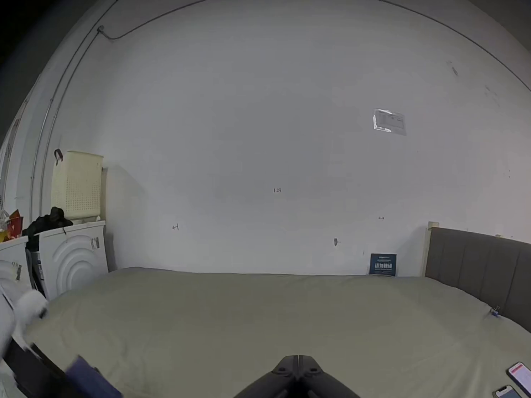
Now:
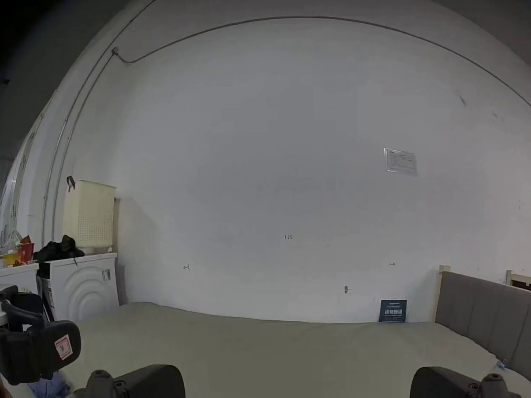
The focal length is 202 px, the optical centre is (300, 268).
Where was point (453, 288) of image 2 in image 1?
[442, 242]
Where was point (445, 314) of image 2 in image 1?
[435, 268]
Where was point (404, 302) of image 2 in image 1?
[394, 256]
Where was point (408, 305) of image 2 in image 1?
[398, 259]
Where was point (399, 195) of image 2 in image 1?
[387, 152]
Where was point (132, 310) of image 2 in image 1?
[121, 275]
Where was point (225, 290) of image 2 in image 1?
[214, 246]
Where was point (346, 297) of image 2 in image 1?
[335, 250]
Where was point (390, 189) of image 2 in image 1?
[378, 145]
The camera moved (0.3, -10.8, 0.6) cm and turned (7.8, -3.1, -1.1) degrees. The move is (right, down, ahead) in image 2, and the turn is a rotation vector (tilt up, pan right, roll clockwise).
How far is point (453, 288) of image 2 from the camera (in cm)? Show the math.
Match in image 1: (442, 242)
Lens distortion: too large to triangulate
Depth by eye ≈ 87.9 cm
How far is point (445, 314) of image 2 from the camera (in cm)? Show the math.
Match in image 1: (435, 268)
Lens distortion: too large to triangulate
Depth by eye ≈ 91.6 cm
